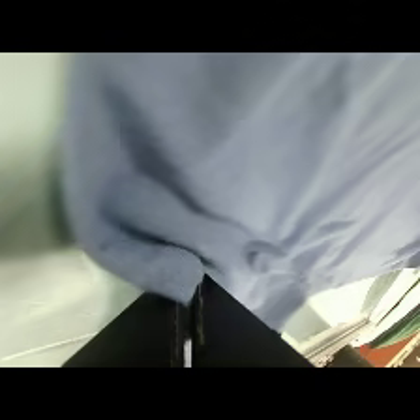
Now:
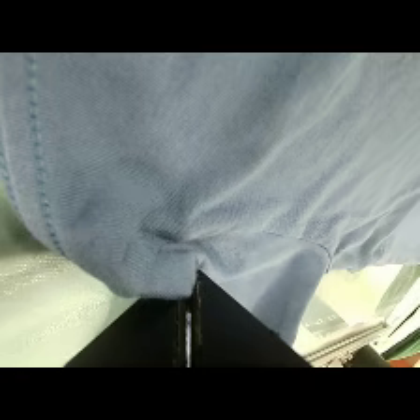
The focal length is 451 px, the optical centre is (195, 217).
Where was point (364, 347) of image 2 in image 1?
[345, 347]
